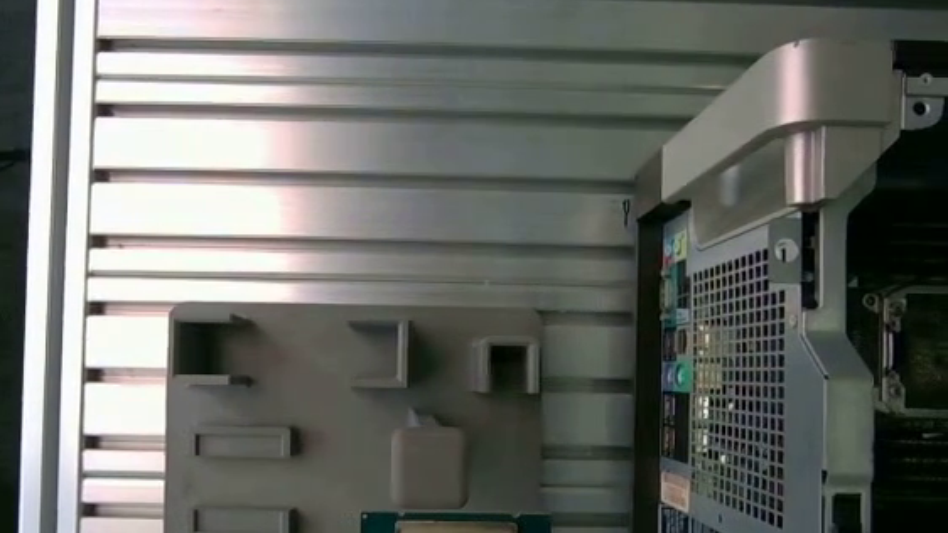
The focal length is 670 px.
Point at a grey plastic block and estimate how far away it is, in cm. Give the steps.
Pixel: (506, 363)
Edge pixels: (473, 365), (538, 365)
Size in the image = 538 - 473 = 65 px
Actual size ≈ 3.5 cm
Distance = focal length · actual size / size in the image = 670 · 3.5 / 65 = 36.1 cm
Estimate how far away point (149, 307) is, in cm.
40.1
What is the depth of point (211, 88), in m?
0.404
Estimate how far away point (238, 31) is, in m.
0.404
